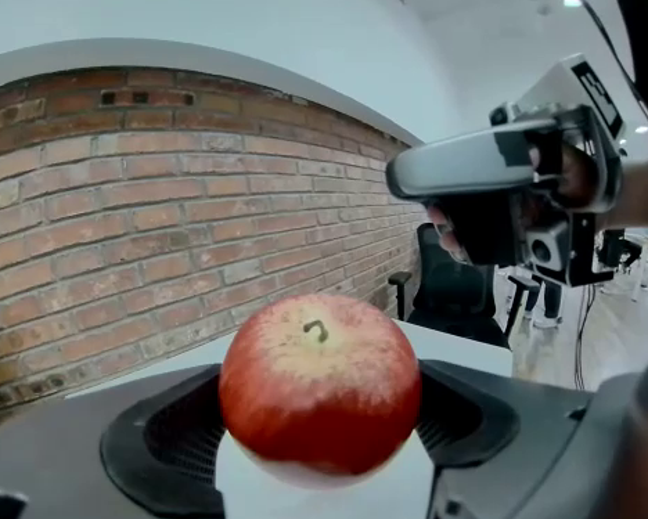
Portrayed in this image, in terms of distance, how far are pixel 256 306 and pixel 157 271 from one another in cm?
27.2

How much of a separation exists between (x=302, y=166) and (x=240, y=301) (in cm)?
45.0

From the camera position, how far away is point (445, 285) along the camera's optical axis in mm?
1135

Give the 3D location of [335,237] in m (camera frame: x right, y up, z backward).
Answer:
(0.044, 0.083, -0.775)

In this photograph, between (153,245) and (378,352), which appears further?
(153,245)

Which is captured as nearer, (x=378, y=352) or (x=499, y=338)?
(x=378, y=352)

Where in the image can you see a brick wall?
[87,223]

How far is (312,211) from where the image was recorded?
68.3 centimetres

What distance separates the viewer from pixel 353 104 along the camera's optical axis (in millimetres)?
630

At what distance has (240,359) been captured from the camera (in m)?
0.060

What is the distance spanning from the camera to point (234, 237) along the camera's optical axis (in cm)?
50.7

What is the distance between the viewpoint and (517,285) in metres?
0.713

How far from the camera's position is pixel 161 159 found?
36.5 cm

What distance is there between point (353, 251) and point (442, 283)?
0.670 meters

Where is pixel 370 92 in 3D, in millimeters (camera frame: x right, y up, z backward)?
(172, 626, -658)

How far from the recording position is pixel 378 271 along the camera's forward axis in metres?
1.019

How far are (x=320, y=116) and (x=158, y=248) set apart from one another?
66.1cm

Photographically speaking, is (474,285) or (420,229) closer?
(474,285)
